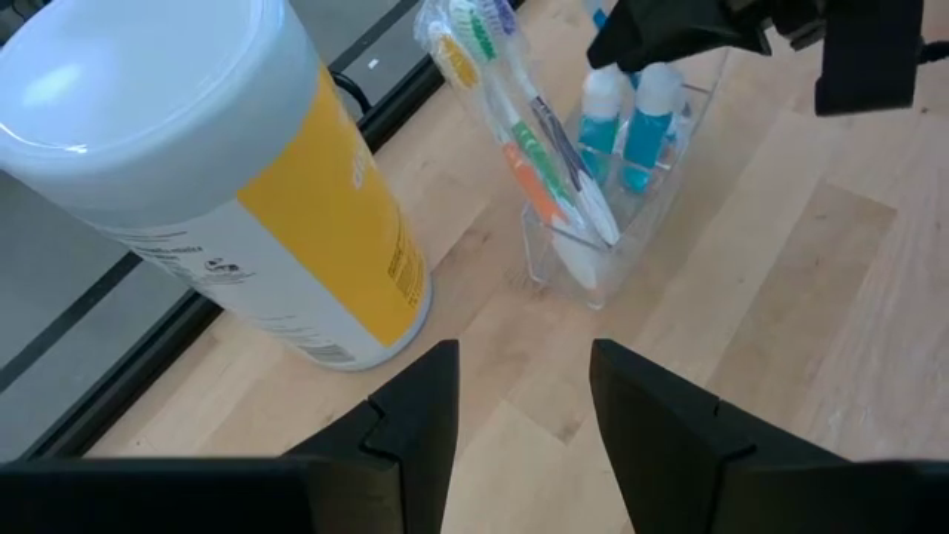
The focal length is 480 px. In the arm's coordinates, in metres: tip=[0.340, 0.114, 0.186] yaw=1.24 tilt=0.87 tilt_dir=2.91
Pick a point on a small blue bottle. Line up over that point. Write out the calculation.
Small blue bottle: at (660, 80)
Where the gripper would land: (533, 467)
Gap right in the picture ≈ 0.081 m
Gap up in the picture ≈ 0.183 m
Picture right, in the arm's axes = (cos(yaw), sin(yaw)) = (cos(1.24), sin(1.24)) = (0.325, 0.946)
Picture up, in the arm's axes = (-sin(yaw), cos(yaw)) = (-0.946, 0.325)
Move = gap right × picture right + gap up × picture up = 0.081 × (0.325, 0.946) + 0.183 × (-0.946, 0.325) = (-0.147, 0.136) m
Goal = tip + move = (0.340, 0.114) + (-0.147, 0.136) = (0.193, 0.250) m
Length of the move = √((-0.147)² + 0.136²) = 0.200 m
Lined up already (within 0.02 m)? 0.200 ≥ 0.02, so no
